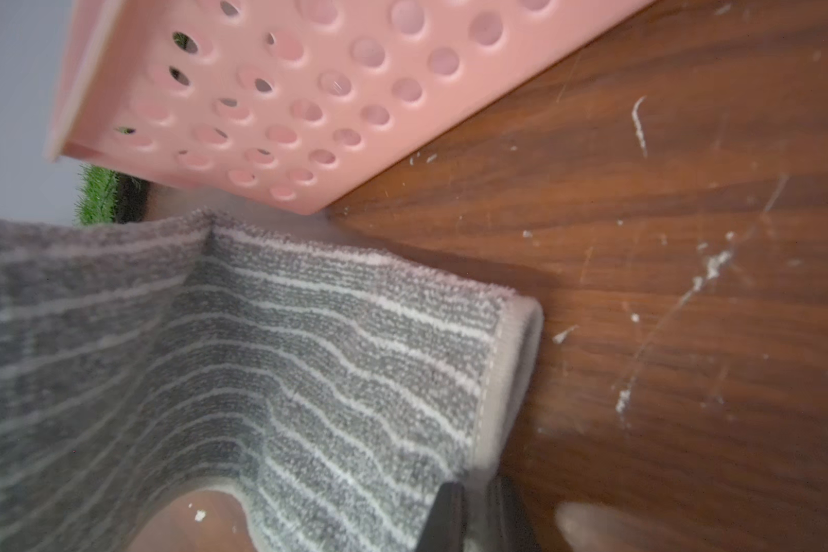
The end effector points straight at the pink perforated basket @ (266, 95) after shifting 5.8 centimetres to the left and 9.3 centimetres up.
The hand-frame displacement from the fingertips to the cloth @ (177, 356) is 11.2 centimetres to the left, 0.9 centimetres up and 4.9 centimetres forward.
Only counting the approach direction, the pink perforated basket @ (266, 95) is forward of the fingertip plane by 5.4 centimetres.
